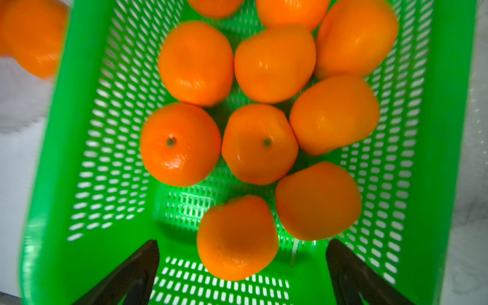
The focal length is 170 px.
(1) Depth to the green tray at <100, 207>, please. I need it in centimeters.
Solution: 14.2 centimeters
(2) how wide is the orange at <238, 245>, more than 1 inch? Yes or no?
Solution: yes
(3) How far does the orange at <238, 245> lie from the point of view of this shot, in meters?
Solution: 0.137 meters
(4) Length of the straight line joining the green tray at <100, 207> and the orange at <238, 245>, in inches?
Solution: 4.6 inches
